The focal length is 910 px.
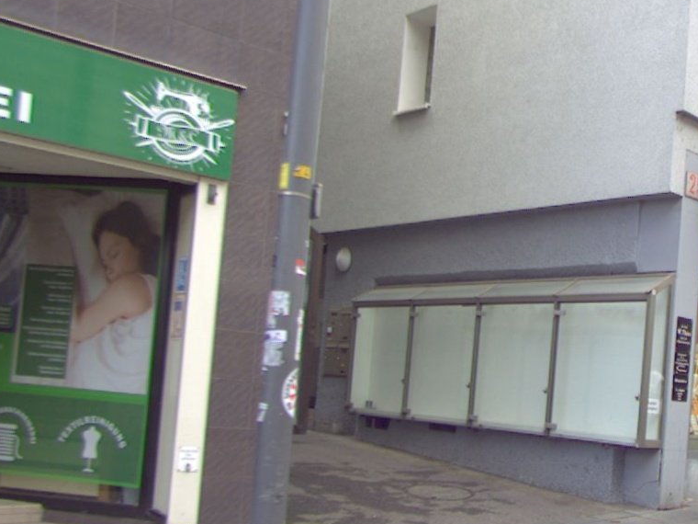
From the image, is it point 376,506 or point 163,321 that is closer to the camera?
point 163,321

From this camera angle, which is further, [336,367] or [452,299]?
[336,367]

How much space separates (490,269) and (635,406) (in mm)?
2479

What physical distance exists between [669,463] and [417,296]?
3.69m

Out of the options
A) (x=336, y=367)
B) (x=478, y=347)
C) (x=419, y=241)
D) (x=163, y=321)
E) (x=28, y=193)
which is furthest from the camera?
(x=336, y=367)

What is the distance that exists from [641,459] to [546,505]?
1.02 m

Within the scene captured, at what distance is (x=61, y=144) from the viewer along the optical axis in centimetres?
575

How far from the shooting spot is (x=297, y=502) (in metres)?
7.41

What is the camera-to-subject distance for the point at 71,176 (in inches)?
269

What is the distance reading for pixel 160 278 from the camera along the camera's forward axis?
6.52 metres

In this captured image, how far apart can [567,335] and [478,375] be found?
52.6 inches

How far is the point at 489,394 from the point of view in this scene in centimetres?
974

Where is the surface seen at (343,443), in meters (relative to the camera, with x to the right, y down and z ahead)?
(-0.05, 2.04, 10.79)

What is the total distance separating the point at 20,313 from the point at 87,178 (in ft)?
3.31

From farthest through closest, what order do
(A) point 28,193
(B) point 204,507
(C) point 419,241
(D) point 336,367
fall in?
1. (D) point 336,367
2. (C) point 419,241
3. (A) point 28,193
4. (B) point 204,507

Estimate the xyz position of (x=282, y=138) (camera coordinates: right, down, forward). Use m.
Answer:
(-0.40, -0.77, 6.37)

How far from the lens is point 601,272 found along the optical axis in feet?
28.6

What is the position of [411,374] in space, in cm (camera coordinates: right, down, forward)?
(75, 128, 1088)

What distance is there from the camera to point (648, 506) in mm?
7591

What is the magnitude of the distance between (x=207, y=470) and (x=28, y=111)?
7.22 feet

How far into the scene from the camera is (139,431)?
21.1ft

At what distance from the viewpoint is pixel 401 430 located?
10.6 meters

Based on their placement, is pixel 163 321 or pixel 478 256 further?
pixel 478 256
